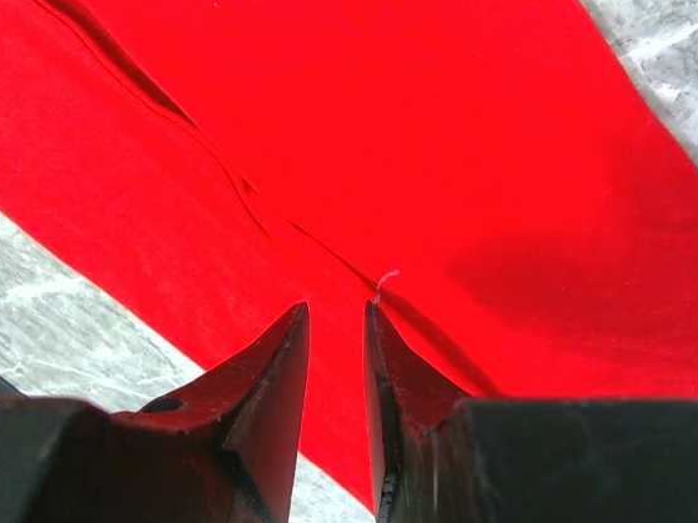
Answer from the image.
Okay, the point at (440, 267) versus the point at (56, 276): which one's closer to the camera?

The point at (440, 267), it seems.

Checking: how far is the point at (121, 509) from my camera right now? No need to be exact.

About 44 millimetres.

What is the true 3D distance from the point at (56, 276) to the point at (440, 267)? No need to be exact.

It's about 214 millimetres.

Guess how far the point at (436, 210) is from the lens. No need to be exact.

I'd estimate 171 millimetres.

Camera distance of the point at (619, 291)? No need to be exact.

About 168 millimetres from the camera.

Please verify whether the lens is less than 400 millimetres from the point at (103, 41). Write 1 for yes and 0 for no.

1

